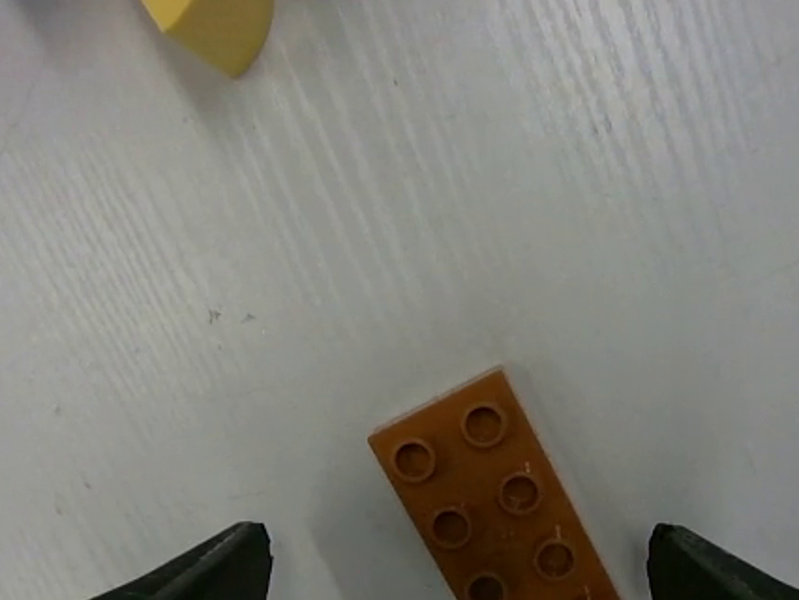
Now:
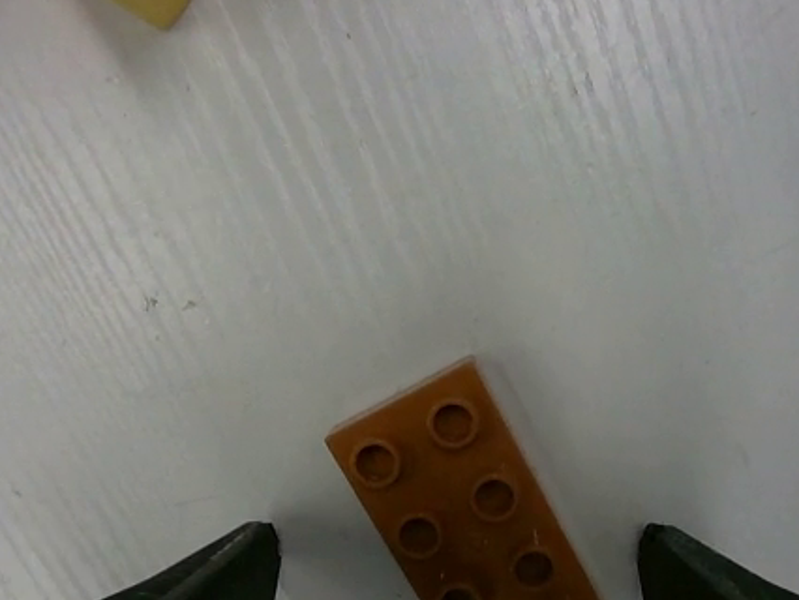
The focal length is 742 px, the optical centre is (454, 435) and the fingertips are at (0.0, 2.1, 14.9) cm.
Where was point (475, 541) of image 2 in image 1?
[502, 533]
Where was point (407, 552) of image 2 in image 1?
[440, 542]
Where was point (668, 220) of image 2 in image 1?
[679, 243]
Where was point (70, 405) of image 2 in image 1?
[139, 407]
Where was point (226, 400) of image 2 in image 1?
[278, 402]
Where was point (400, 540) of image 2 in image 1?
[433, 532]
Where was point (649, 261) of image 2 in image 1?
[663, 280]
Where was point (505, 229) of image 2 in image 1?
[532, 251]
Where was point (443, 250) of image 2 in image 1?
[476, 269]
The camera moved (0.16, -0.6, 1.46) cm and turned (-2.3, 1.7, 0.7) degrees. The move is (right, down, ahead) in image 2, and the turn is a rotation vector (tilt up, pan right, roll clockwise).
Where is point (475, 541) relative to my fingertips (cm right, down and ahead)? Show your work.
Same point in image 1: (502, 533)
Lens distortion: small
Without the rotation = (502, 533) rotated by (2.3, -1.7, -0.7) degrees = (481, 502)
Parallax in y = 502 - 541 = -39 px
Pixels from centre = 502 - 435 = 67 px
Depth = (focal length * move down - pixels from centre * move ahead) / parallax = (742 * (-0.6) - 67 * 1.46) / (-39) = (-445.2 - 97.82) / (-39) = -543.02 / (-39) = 13.9 cm
Right of the camera = (x - centre x) * depth / focal length = (475 - 454) * 13.9 / 742 = 0.4 cm
Down from the camera = (y - centre y) * depth / focal length = (541 - 435) * 13.9 / 742 = 2.0 cm
Offset = (right, down, depth) - fingertips = (0.4, 2.0, 13.9) - (0.0, 2.1, 14.9) = (0.4, -0.1, -1.0) cm
Would the fingertips close on that exact spot? yes
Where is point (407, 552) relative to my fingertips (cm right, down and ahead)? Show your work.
Same point in image 1: (440, 542)
Lens distortion: small
Without the rotation = (440, 542) rotated by (2.3, -1.7, -0.7) degrees = (419, 512)
Parallax in y = 512 - 552 = -40 px
Pixels from centre = 512 - 435 = 77 px
Depth = (focal length * move down - pixels from centre * move ahead) / parallax = (742 * (-0.6) - 77 * 1.46) / (-40) = (-445.2 - 112.42) / (-40) = -557.62 / (-40) = 13.9 cm
Right of the camera = (x - centre x) * depth / focal length = (407 - 454) * 13.9 / 742 = -0.9 cm
Down from the camera = (y - centre y) * depth / focal length = (552 - 435) * 13.9 / 742 = 2.2 cm
Offset = (right, down, depth) - fingertips = (-0.9, 2.2, 13.9) - (0.0, 2.1, 14.9) = (-0.9, 0.1, -1.0) cm
Would the fingertips close on that exact spot? yes
